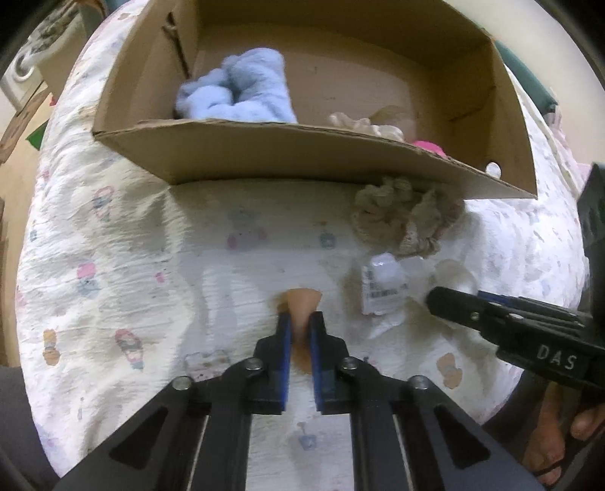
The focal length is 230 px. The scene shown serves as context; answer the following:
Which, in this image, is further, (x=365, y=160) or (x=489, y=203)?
(x=489, y=203)

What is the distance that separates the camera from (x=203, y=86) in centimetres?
10.6

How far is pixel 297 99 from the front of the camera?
0.155 meters

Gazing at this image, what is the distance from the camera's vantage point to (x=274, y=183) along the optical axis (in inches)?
5.61

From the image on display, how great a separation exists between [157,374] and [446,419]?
14.0 centimetres

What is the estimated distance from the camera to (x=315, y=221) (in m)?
0.147

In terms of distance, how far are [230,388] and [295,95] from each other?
0.194 m

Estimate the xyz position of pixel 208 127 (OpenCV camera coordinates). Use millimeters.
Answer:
(-28, -40, 60)

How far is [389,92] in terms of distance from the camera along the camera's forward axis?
0.172 m

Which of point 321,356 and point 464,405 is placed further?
point 464,405

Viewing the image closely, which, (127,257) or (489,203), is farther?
(489,203)

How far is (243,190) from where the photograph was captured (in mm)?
136

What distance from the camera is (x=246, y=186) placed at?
0.137 meters

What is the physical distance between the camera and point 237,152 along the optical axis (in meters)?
0.087

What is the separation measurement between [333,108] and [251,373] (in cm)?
19.0

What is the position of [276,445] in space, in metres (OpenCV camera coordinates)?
(-0.013, 0.107, 0.100)

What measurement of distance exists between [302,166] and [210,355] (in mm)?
113
